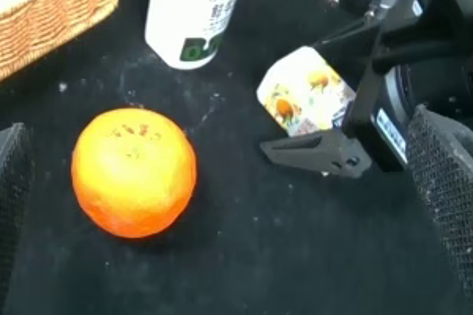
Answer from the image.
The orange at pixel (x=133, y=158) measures 2.7 inches across.
